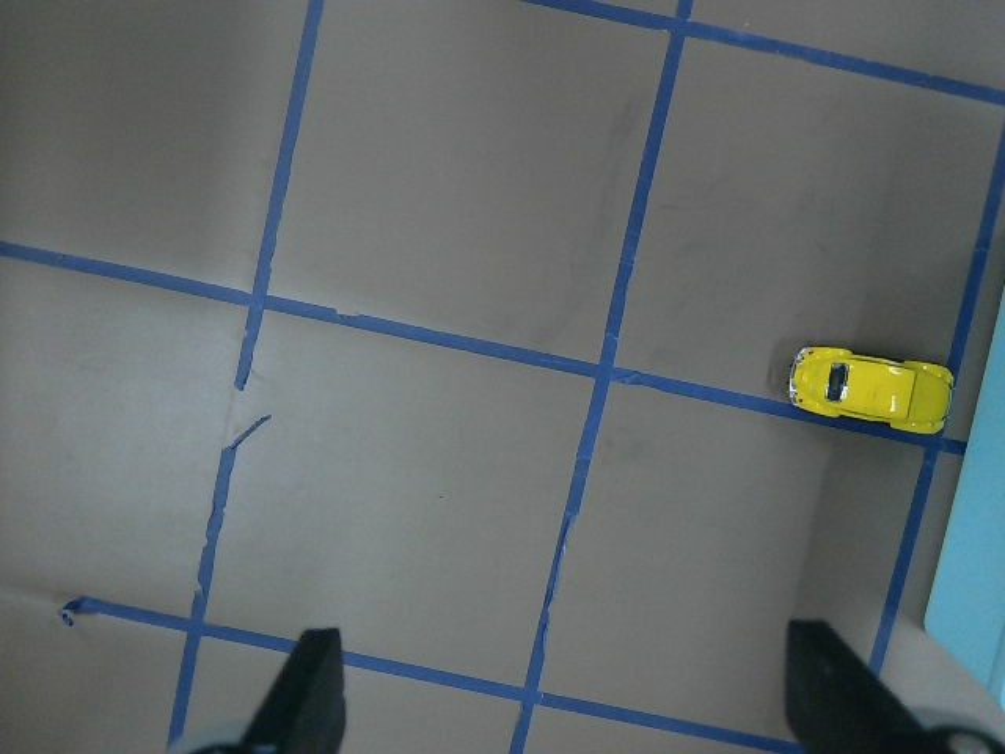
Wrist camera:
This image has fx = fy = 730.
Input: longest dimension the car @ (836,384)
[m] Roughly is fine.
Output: 0.11 m
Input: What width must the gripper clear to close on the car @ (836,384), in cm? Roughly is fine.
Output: 4 cm
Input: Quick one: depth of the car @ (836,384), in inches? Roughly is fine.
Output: 19 in
